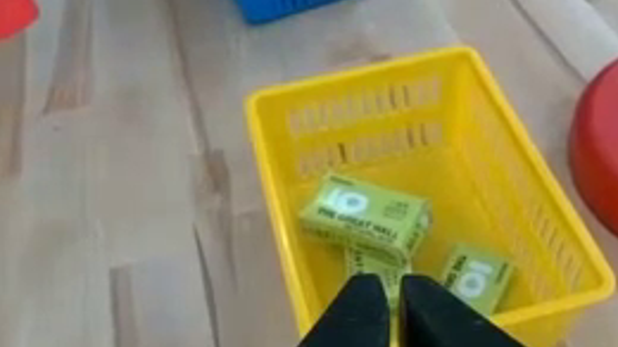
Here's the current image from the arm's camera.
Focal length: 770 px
Could you work out the distance between the spot at (250,333) and the spot at (562,89)? I need it in centimetres. Answer: 21.8
How far away from the viewer does the spot at (552,343) sit? I need it in centimetres. Answer: 28.7
I need the actual distance from the spot at (471,234) to the spot at (39,39), not the on-screen one. I need it in centimetres. Answer: 31.2
Estimate how far from the lens the spot at (250,333) is. I need it in centimetres. Answer: 33.1
Camera distance of the spot at (471,234)? I need it in centimetres. Answer: 35.5
